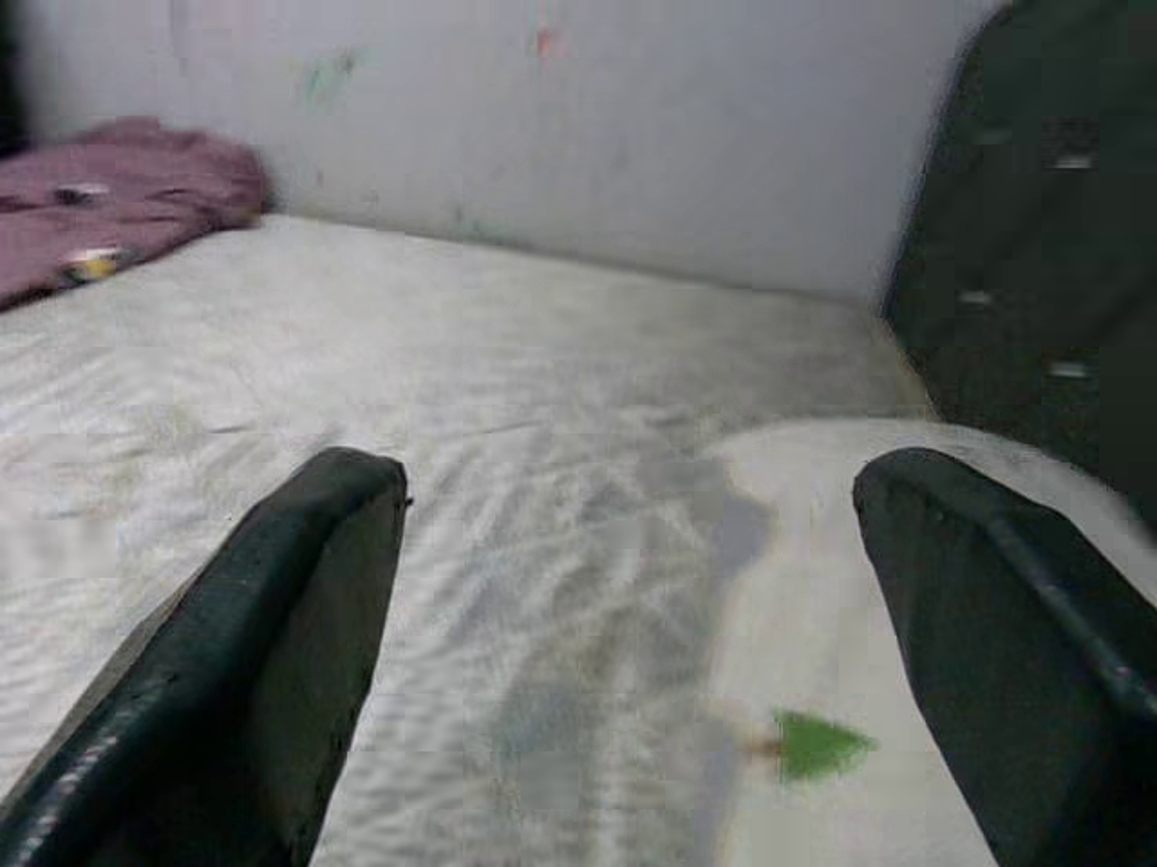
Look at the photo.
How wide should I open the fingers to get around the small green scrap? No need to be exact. 3 centimeters
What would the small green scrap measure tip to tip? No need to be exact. 5 centimeters
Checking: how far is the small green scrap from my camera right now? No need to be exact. 36 centimeters
